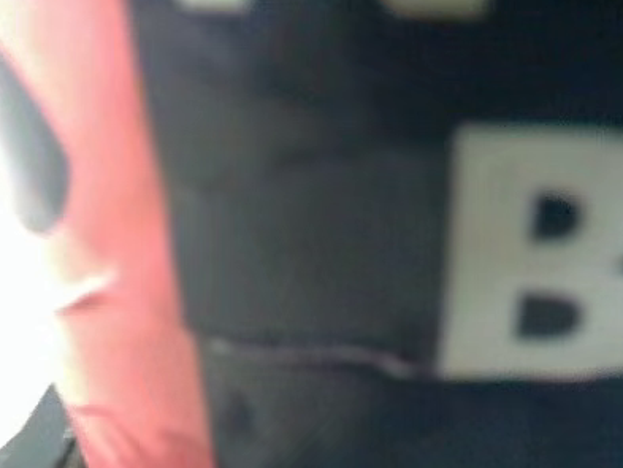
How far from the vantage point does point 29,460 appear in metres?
0.063

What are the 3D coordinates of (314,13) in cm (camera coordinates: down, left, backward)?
(-1.4, 0.0, -4.2)

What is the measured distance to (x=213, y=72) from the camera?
0.045m

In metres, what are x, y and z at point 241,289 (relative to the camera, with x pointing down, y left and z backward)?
(0.005, 0.006, -0.050)

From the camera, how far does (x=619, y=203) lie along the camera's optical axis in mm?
42

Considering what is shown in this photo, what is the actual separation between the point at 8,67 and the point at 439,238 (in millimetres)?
35

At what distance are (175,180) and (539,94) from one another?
27mm

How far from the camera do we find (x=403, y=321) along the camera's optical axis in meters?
0.049

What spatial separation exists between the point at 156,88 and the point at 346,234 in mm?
17

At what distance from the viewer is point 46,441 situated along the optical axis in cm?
6.4

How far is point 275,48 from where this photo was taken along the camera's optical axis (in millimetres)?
43

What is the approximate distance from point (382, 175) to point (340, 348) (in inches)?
0.59

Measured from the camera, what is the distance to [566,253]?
0.146ft

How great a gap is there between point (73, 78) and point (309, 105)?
18 millimetres

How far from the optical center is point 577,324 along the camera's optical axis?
47 millimetres

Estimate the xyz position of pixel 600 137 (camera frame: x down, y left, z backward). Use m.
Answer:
(-0.006, -0.019, -0.041)

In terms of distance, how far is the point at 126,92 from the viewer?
47 mm
